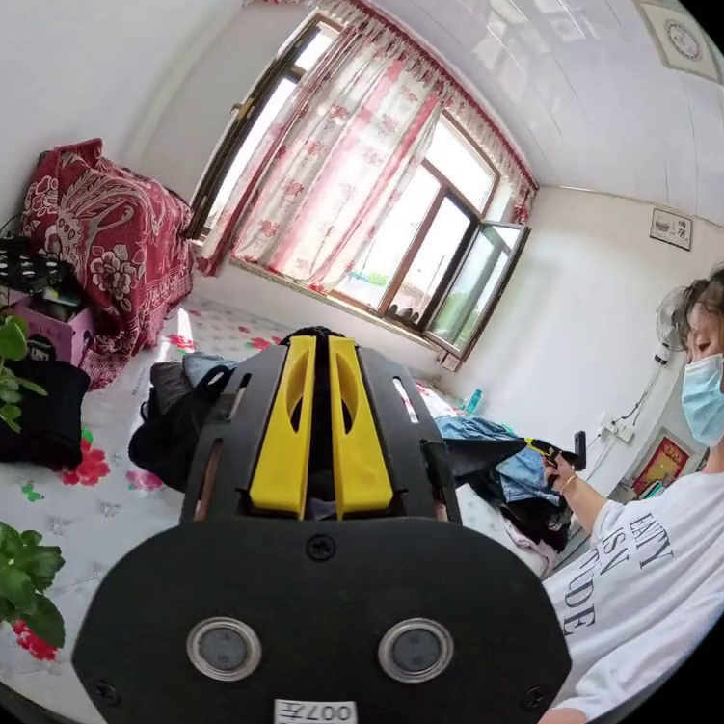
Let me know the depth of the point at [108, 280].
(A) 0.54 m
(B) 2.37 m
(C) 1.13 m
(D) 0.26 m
(A)

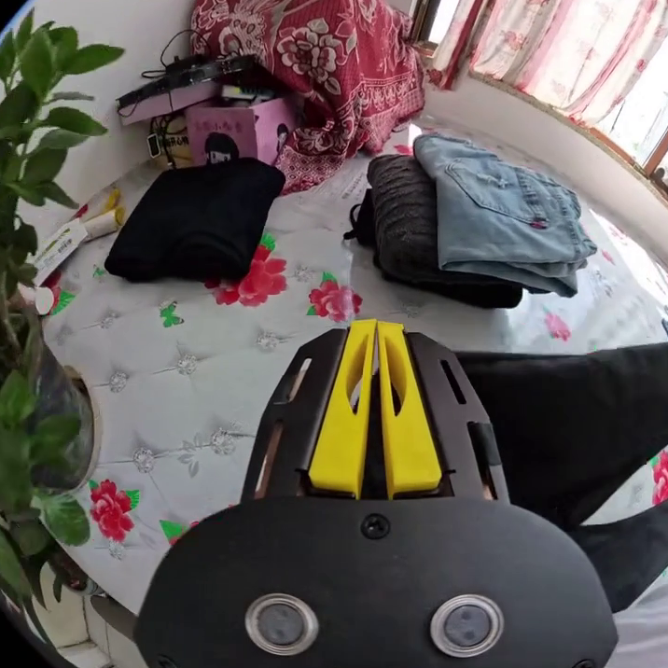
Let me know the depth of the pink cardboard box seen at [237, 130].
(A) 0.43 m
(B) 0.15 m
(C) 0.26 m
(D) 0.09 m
(A)

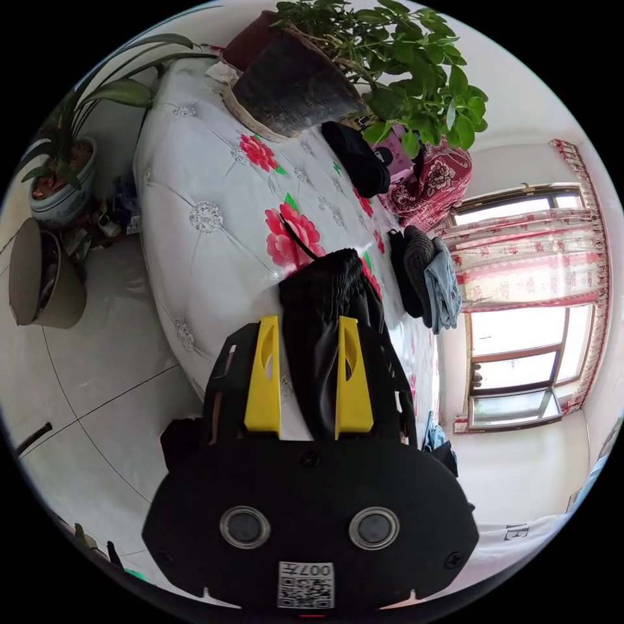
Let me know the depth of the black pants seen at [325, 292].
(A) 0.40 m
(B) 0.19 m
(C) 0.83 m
(B)

